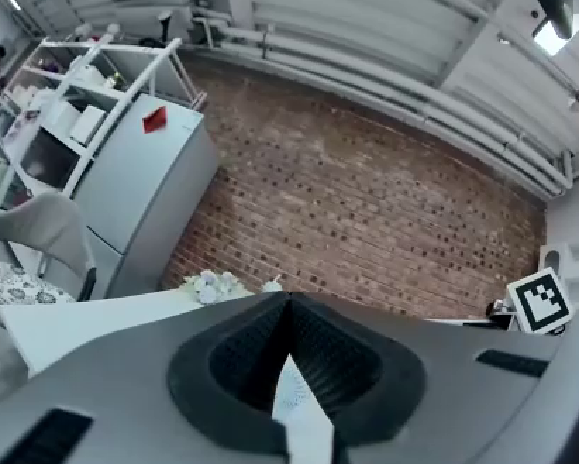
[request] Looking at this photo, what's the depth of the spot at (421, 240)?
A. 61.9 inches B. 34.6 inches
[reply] A
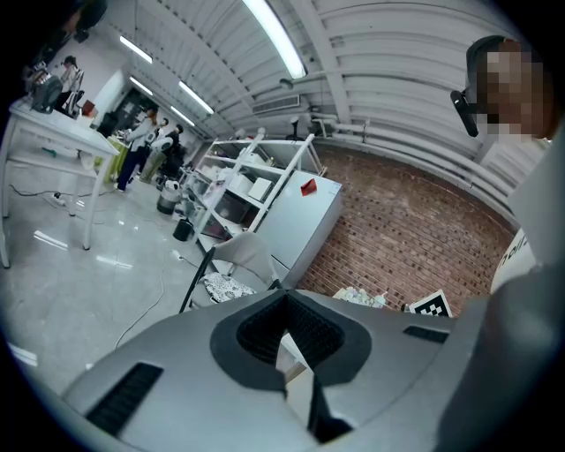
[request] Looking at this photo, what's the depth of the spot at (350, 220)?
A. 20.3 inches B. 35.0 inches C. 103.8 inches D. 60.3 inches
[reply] D
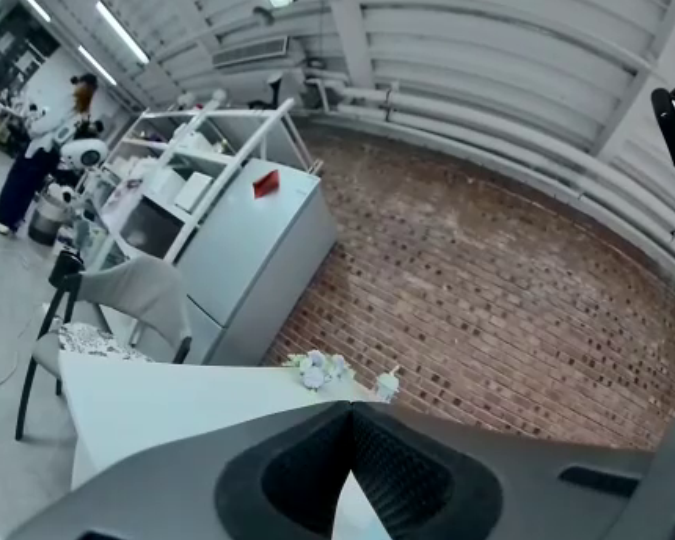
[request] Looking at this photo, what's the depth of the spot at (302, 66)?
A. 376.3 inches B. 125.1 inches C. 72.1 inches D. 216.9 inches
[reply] C
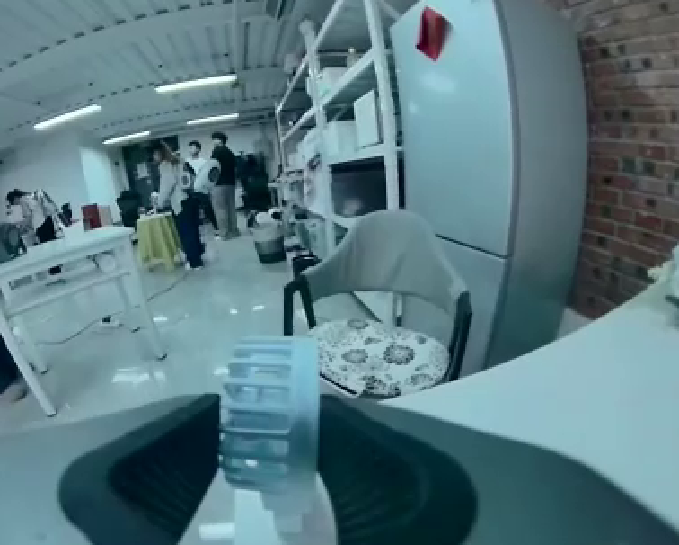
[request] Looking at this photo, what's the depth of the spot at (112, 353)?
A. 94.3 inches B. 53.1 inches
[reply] B
